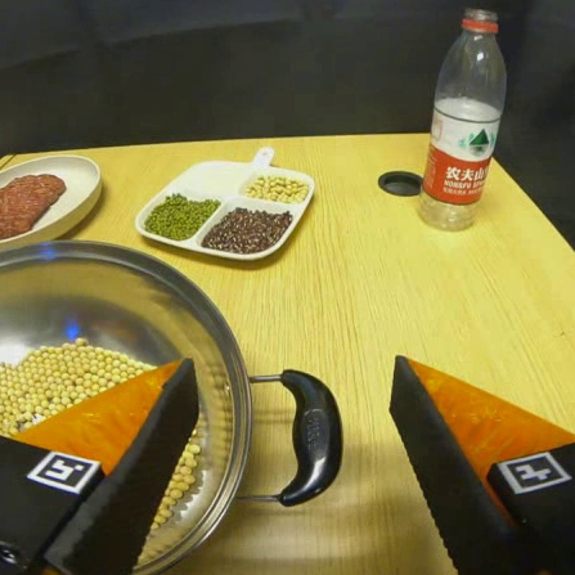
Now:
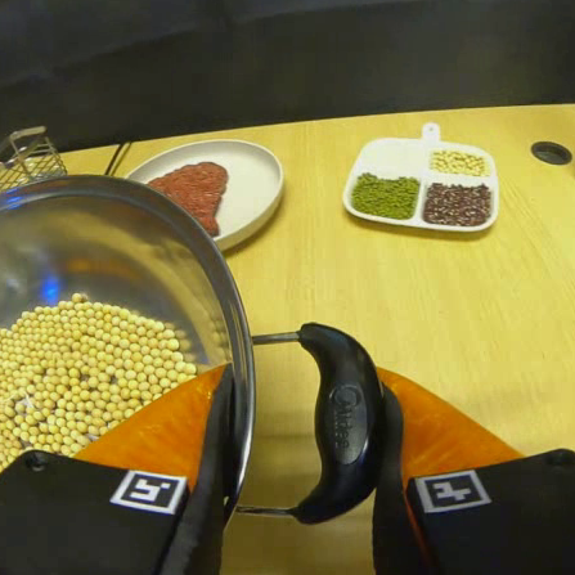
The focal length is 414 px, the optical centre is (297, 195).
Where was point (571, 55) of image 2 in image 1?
hidden
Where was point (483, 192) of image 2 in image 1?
[284, 220]
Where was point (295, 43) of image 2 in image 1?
[155, 64]
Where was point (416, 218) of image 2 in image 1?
[194, 240]
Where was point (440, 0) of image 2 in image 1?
[302, 20]
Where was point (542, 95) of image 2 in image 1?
[415, 123]
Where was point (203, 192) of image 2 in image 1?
[32, 200]
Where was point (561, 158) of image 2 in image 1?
[413, 190]
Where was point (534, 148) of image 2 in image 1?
[383, 178]
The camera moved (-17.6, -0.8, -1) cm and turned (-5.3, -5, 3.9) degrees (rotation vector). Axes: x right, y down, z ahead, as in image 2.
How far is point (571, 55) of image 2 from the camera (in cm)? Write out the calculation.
In image 1: hidden, so can't triangulate
Depth by eye ≈ 55.0 cm
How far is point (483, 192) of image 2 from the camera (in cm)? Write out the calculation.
In image 1: (284, 220)
Lens distortion: too large to triangulate
Depth by eye ≈ 41.1 cm
